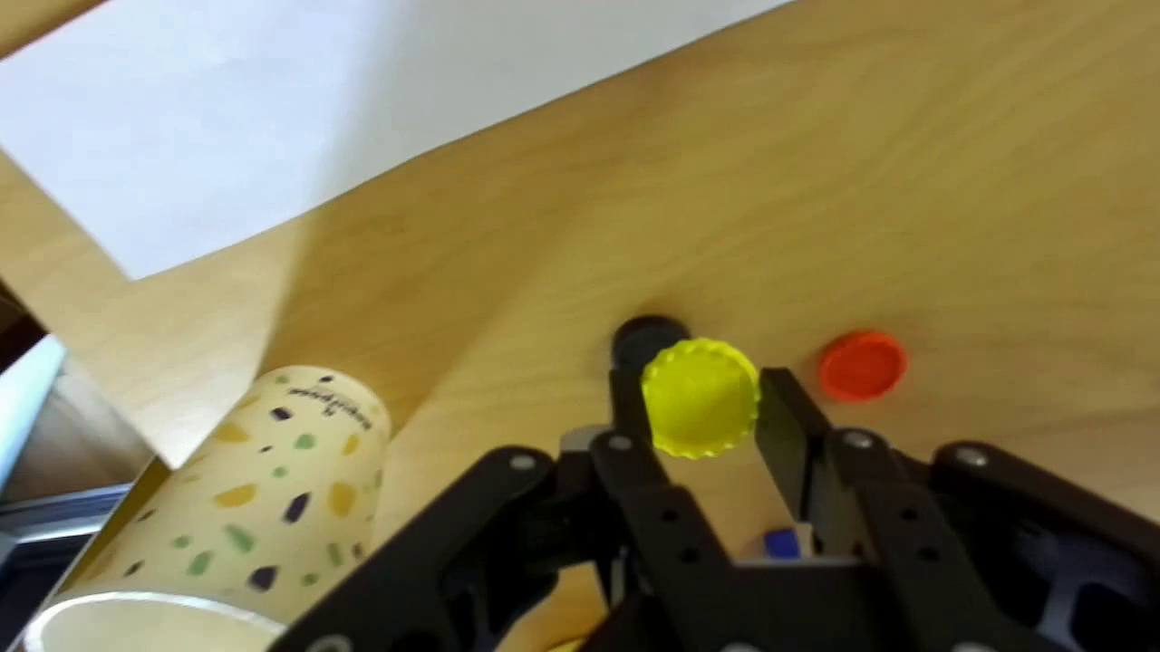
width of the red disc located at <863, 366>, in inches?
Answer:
It measures about 1.2 in.
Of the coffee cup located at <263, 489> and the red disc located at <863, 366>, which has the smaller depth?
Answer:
Going with the coffee cup.
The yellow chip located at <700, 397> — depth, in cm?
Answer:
About 16.6 cm.
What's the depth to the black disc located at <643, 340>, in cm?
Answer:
23.9 cm from the camera.
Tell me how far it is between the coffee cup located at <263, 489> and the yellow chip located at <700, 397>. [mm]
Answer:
Straight line: 144 mm.
